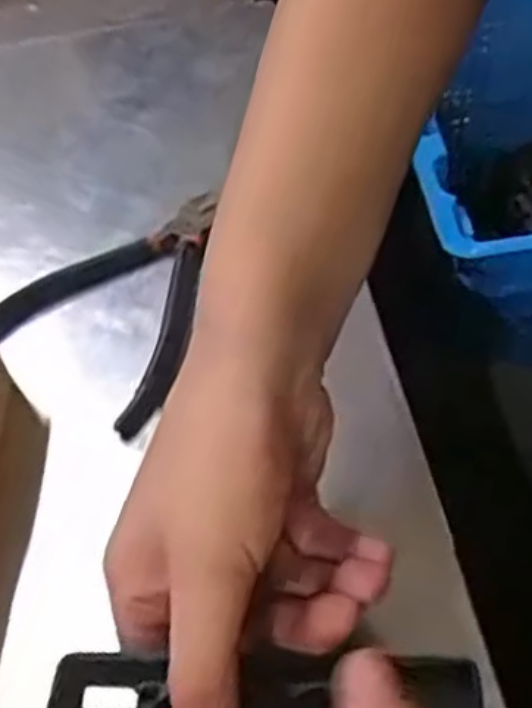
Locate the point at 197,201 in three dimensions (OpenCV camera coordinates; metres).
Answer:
(-0.039, -0.087, 0.491)

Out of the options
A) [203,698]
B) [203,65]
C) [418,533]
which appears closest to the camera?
[203,698]

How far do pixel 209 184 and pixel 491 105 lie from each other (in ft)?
1.950

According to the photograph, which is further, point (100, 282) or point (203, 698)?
point (100, 282)

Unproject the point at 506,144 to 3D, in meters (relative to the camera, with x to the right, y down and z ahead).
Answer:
(0.296, -0.258, 1.035)

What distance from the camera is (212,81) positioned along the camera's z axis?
559 millimetres

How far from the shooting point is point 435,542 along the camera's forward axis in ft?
1.251

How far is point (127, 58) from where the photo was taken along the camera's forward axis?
0.598 m

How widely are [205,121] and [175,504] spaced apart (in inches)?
12.23

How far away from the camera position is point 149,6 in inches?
25.64

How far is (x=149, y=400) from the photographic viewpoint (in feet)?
1.359

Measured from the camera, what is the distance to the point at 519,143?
1.037 metres

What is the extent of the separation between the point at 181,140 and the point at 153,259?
0.314 ft

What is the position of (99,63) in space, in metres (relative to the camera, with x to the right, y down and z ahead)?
(-0.117, -0.204, 0.599)

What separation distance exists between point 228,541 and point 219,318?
0.075 meters

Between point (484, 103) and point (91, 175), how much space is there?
60.8cm

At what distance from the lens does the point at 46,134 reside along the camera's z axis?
54.1cm

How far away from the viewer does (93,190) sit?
1.688ft

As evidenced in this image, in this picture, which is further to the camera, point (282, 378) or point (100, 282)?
point (100, 282)

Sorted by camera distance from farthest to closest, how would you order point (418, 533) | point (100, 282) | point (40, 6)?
point (40, 6)
point (100, 282)
point (418, 533)

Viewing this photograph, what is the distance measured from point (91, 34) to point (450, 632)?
47.8cm

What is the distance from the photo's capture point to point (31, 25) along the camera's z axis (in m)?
0.641

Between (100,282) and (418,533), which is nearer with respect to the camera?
(418,533)
